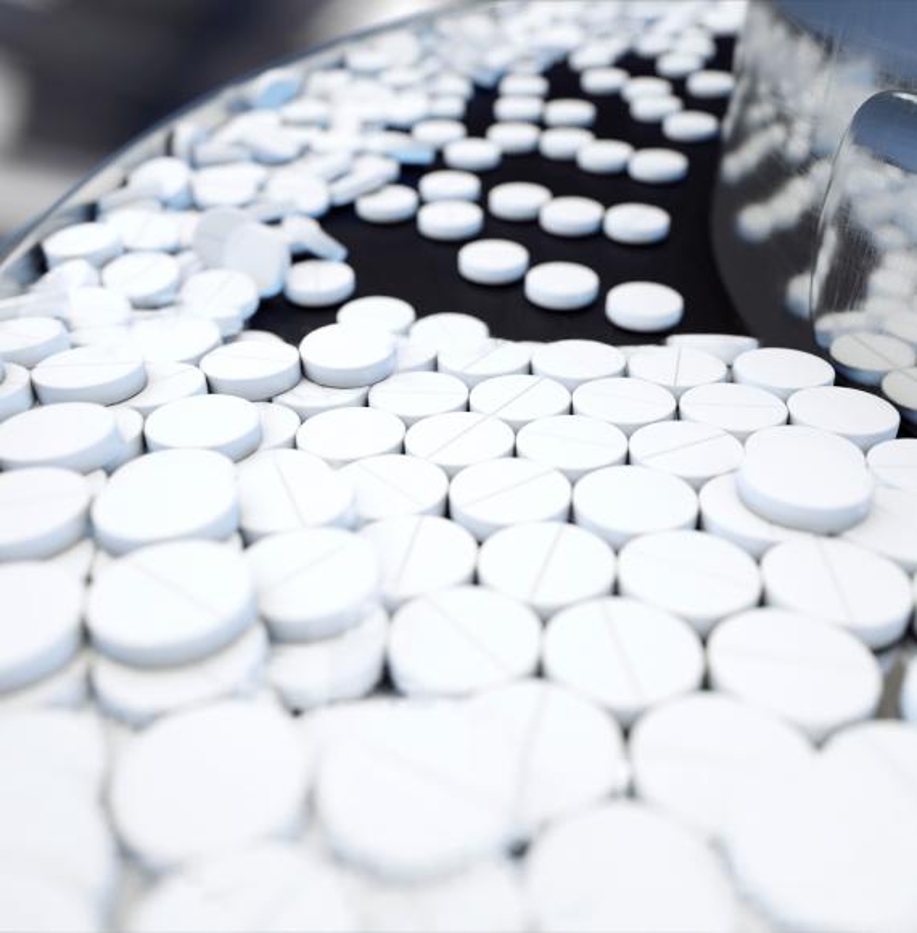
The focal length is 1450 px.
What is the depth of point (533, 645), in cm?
8.0
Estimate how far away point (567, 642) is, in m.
0.080
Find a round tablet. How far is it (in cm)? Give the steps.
Location: (209, 782)
Edge pixels: (113, 817), (304, 747)
Span in pixels = sqrt((304 - 113)^2 + (817 - 747)^2) = 203 px
Actual span: about 1.0 cm
Depth = focal length * actual span / span in pixels = 1450 * 1.0 / 203 = 7.1 cm
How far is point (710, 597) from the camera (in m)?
0.083
